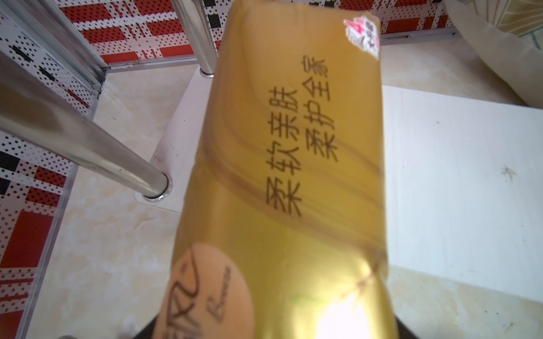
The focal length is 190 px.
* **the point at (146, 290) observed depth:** 21.4 centimeters
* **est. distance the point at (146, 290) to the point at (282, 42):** 26.8 centimeters
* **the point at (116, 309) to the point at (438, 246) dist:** 33.2 centimeters
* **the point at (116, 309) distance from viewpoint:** 20.8 centimeters
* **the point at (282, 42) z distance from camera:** 8.7 centimeters
